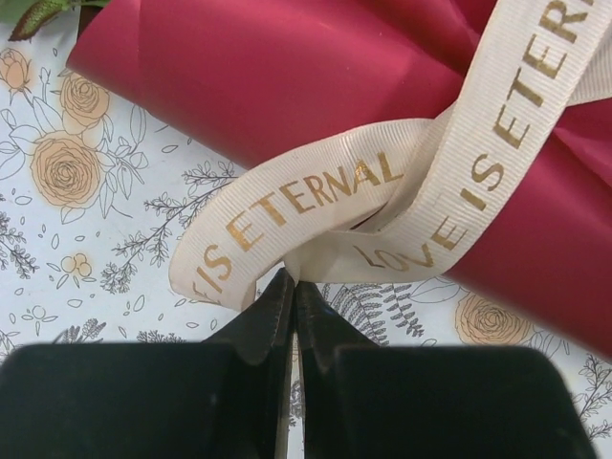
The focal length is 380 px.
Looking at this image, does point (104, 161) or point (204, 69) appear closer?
point (204, 69)

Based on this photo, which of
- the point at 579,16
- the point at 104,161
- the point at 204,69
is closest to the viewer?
the point at 579,16

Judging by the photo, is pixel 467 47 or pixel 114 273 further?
pixel 114 273

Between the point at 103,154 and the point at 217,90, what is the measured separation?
111 millimetres

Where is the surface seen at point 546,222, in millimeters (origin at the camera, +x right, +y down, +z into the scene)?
(73, -3, 109)

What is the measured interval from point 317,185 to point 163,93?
60 millimetres

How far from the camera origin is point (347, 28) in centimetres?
10.0

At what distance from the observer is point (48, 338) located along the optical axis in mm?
216

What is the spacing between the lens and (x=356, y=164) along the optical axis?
102 mm

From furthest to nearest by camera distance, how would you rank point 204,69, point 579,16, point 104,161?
point 104,161, point 204,69, point 579,16

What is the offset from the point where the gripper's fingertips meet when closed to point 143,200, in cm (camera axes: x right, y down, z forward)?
(-7.9, -3.5, 4.6)

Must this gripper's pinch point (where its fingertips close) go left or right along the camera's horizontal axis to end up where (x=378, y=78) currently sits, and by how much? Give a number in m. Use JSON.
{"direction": "right", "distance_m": 0.023}

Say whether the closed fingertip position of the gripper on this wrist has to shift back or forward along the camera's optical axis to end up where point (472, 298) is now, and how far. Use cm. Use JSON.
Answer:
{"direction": "forward", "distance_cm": 4.0}

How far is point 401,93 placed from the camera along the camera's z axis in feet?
0.33

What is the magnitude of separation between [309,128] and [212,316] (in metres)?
0.13

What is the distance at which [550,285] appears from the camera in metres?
0.12

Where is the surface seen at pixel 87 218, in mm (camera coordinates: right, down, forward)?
(-114, -8, 200)

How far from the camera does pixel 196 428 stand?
3.5 cm

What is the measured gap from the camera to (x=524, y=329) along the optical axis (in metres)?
0.19

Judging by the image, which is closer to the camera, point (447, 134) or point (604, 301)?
point (447, 134)

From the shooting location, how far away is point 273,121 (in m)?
0.11

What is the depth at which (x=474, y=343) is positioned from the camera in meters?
0.20

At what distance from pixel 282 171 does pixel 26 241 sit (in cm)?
18.2

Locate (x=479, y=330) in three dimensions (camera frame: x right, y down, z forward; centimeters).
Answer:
(9.3, 5.0, 19.2)

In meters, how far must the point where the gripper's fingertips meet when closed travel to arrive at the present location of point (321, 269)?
0.03

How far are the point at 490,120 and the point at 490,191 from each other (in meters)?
0.02

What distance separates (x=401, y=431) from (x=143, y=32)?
0.12 m
